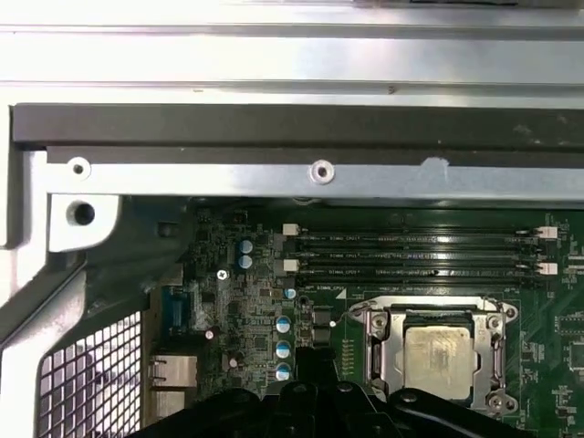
Q: What depth would a depth sensor at the camera report for pixel (46,408), in cm? Roughly is fine. Reply in plain English.
A: That's 11 cm.
Q: The chip located at (439,351) vs pixel (316,120), which is nearer the lens? Reply in plain English. Don't guess: give "none" if it isn't shown.
A: Pixel (316,120) is in front.
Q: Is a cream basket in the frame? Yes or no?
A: no
